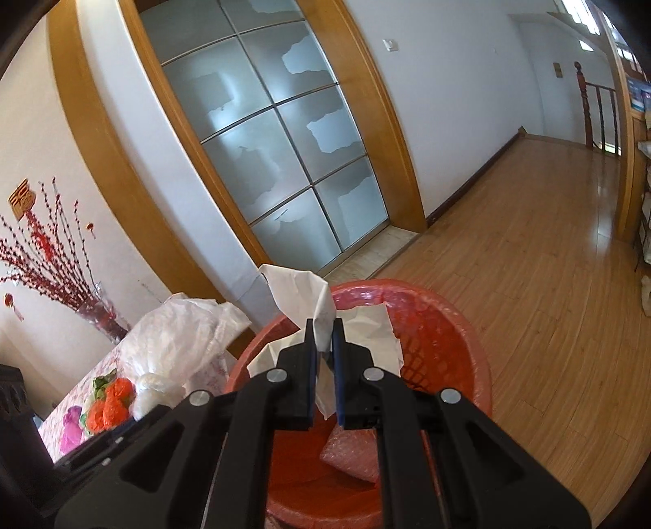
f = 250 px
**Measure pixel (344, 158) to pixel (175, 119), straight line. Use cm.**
Going straight from pixel (344, 158) to pixel (175, 119) covers 102.4 cm.

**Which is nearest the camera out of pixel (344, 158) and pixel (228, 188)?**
Between pixel (344, 158) and pixel (228, 188), the one closer to the camera is pixel (228, 188).

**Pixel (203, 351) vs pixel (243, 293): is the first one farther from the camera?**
no

